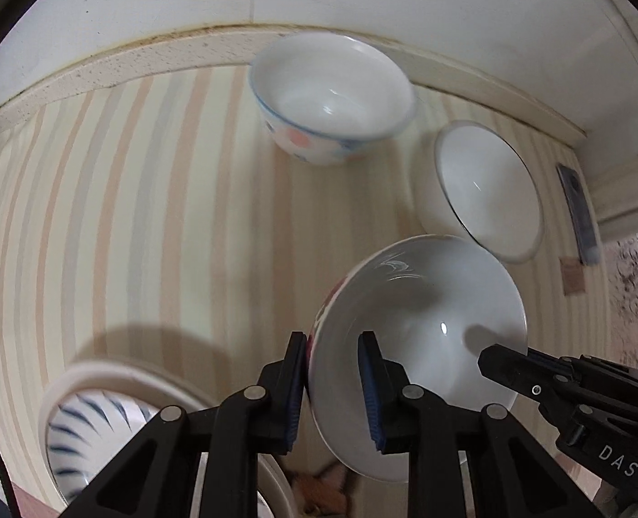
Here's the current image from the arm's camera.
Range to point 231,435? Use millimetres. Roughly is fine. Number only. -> 57
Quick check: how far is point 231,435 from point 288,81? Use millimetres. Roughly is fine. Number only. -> 268
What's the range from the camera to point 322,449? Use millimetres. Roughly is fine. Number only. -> 178
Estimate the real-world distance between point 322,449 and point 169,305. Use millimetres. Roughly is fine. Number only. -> 159
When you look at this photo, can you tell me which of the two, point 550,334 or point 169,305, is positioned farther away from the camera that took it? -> point 550,334
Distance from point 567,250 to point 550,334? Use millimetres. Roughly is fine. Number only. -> 128
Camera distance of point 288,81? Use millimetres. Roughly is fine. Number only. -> 223
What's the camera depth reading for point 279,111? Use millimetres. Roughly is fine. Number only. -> 229
